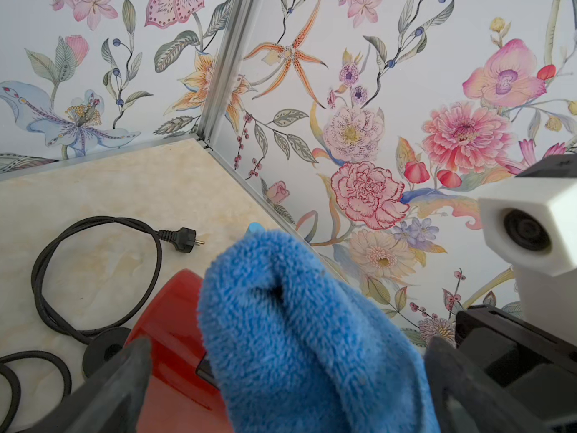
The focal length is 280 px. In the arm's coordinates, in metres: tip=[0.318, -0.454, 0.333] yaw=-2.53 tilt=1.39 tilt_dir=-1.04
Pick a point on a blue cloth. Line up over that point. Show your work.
Blue cloth: pixel (320, 374)
Going straight down, the gripper lands at: (290, 354)
Gap right in the image ~ 0.004 m
Gap up in the image ~ -0.009 m
Image right, in the arm's axes = (cos(yaw), sin(yaw)) = (cos(-2.53), sin(-2.53)) = (-0.819, -0.574)
Image up, in the arm's axes = (-sin(yaw), cos(yaw)) = (0.574, -0.819)
Move = gap right * image right + gap up * image up = 0.004 * (-0.819, -0.574) + (-0.009) * (0.574, -0.819) = (-0.008, 0.005) m
Goal = tip + move = (0.318, -0.454) + (-0.008, 0.005) = (0.310, -0.449) m
Distance to move = sqrt((-0.008)**2 + 0.005**2) = 0.009 m
Lined up before moving (within 0.02 m)? 0.009 < 0.02, so yes
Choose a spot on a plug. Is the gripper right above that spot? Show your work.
Plug: pixel (183, 237)
Going straight down, the gripper lands at: (290, 354)
Gap right in the image ~ -0.053 m
Gap up in the image ~ 0.271 m
Image right, in the arm's axes = (cos(yaw), sin(yaw)) = (cos(-2.53), sin(-2.53)) = (-0.819, -0.574)
Image up, in the arm's axes = (-sin(yaw), cos(yaw)) = (0.574, -0.819)
Move = gap right * image right + gap up * image up = -0.053 * (-0.819, -0.574) + 0.271 * (0.574, -0.819) = (0.199, -0.192) m
Goal = tip + move = (0.318, -0.454) + (0.199, -0.192) = (0.517, -0.646) m
Distance to move = sqrt(0.199**2 + (-0.192)**2) = 0.277 m
Lined up (within 0.02 m)? 0.277 >= 0.02, so no
